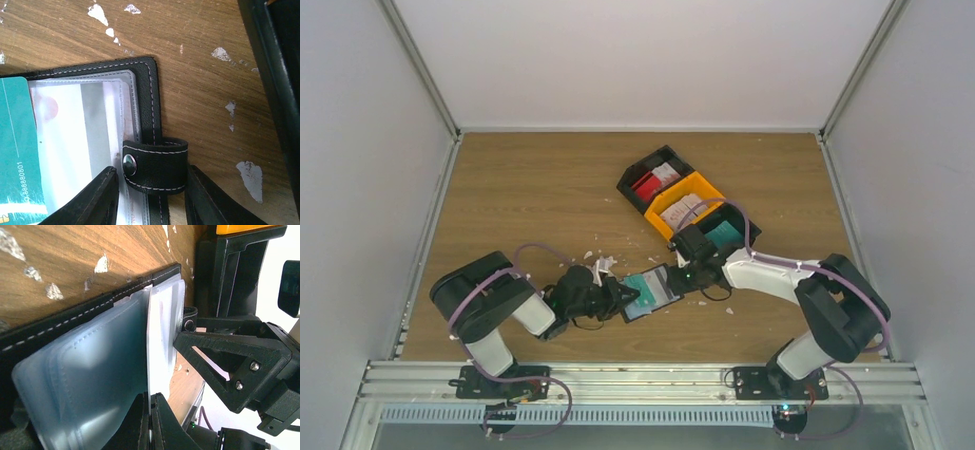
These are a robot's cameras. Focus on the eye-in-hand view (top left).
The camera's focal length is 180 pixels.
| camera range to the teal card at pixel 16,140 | 104mm |
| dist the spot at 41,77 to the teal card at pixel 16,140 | 39mm |
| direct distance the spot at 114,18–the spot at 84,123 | 57mm |
